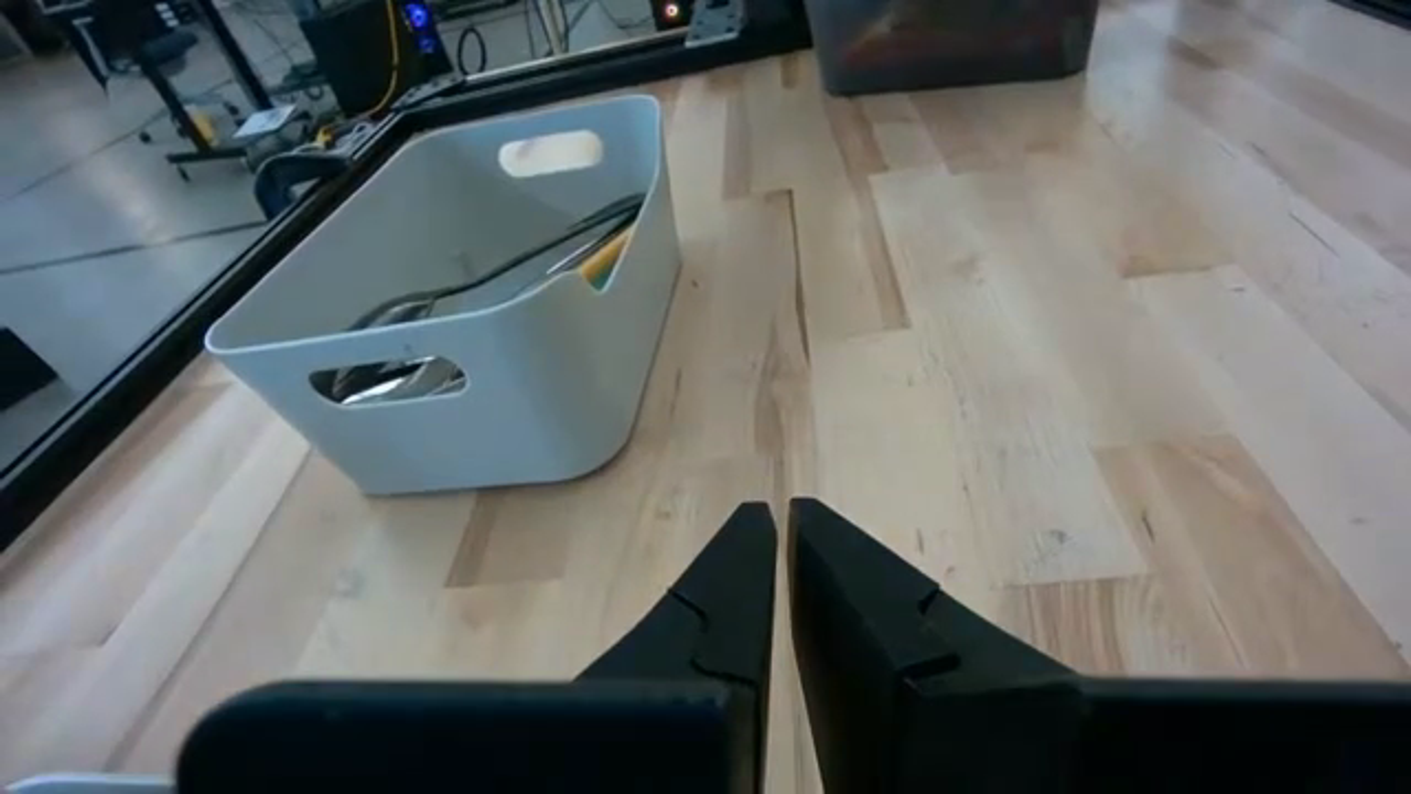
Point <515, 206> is 4 cm above the tabletop.
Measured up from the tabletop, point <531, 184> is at 5 cm.
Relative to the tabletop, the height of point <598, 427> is 2 cm.
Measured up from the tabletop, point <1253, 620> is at 0 cm.
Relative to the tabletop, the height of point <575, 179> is 5 cm.
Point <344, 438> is 4 cm above the tabletop.
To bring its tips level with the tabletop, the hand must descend 10 cm.
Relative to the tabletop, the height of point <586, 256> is 3 cm.
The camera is 19 cm above the tabletop.
